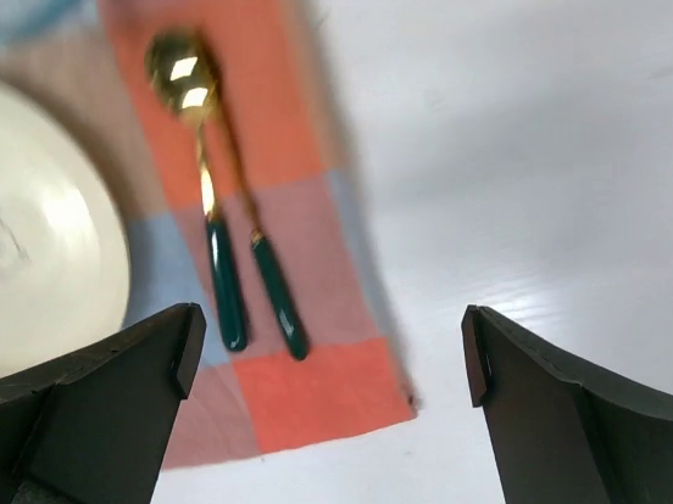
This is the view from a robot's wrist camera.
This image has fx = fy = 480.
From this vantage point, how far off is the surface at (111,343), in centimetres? 11 centimetres
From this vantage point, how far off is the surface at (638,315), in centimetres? 28 centimetres
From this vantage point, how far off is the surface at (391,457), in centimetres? 32 centimetres
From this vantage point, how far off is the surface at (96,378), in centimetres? 9 centimetres
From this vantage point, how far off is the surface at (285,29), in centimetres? 25 centimetres
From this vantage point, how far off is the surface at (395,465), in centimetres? 33 centimetres
